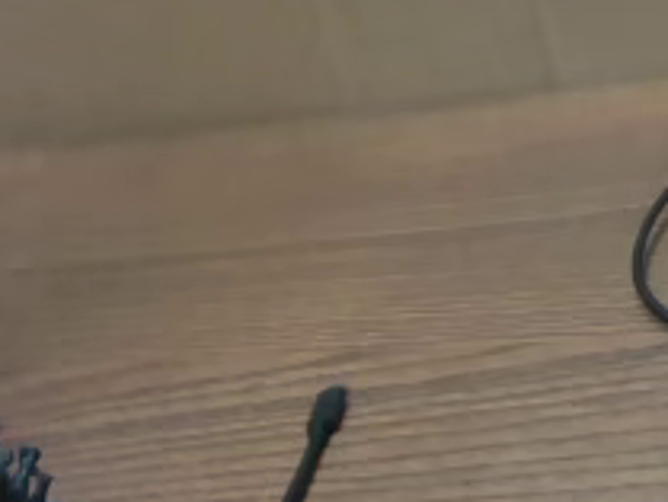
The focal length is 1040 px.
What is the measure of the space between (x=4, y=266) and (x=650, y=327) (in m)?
0.404

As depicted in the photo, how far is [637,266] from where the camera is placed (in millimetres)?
442

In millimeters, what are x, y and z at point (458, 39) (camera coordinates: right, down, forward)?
(80, -134, 652)

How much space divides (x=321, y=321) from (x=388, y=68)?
0.804ft

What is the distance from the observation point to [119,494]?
43.7 centimetres

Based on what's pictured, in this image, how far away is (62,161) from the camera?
0.793 m

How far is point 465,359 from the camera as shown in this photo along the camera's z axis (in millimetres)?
434

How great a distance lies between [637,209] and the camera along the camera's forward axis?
0.486 meters

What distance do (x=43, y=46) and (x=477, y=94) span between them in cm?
32.7

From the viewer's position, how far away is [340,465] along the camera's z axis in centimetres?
40.6

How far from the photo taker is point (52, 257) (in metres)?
0.651

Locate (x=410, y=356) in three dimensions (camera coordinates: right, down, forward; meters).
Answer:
(0.034, 0.044, 0.449)

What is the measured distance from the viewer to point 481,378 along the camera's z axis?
42.0 centimetres

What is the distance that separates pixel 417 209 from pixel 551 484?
22.7 cm

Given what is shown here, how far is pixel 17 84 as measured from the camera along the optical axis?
2.711 feet

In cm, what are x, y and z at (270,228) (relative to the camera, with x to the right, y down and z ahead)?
(-3.2, -1.3, 59.5)
